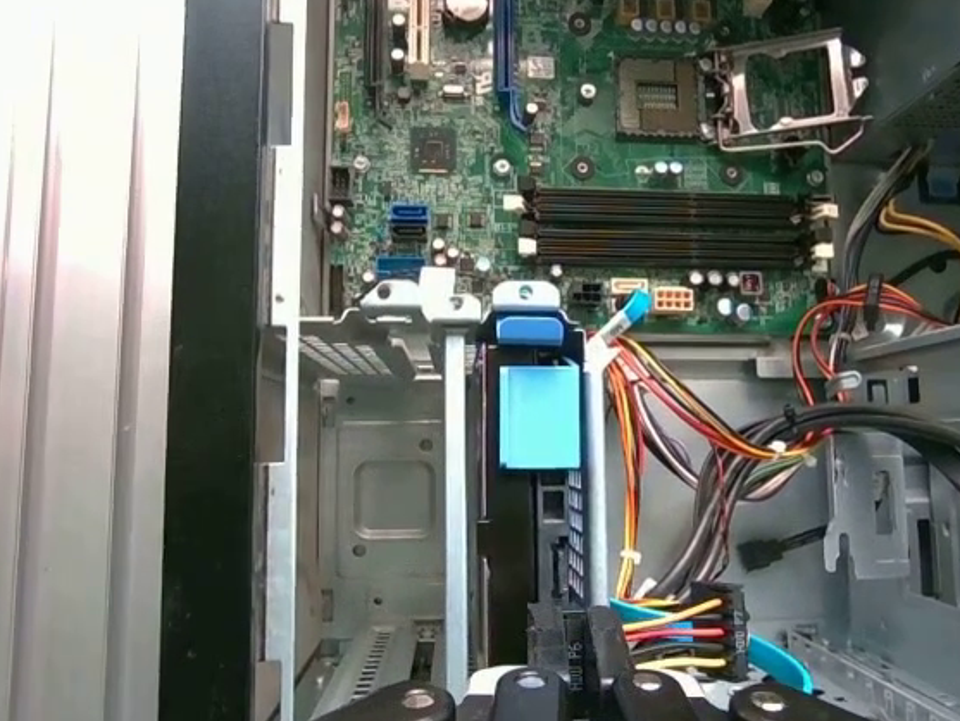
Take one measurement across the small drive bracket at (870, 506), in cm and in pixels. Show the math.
Physical span ≈ 3.2 cm
Opposite edges: (831, 506), (905, 506)
Span in pixels = 905 − 831 = 74 px
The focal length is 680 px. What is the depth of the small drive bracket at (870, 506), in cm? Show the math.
Depth = focal length × physical span / span in pixels = 680 × 3.2 / 74 = 29.4 cm
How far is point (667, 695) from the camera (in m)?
0.11
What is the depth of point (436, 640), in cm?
28.8
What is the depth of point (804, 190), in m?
0.34
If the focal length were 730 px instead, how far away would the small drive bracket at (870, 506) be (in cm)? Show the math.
Depth = focal length × physical span / span in pixels = 730 × 3.2 / 74 = 31.6 cm
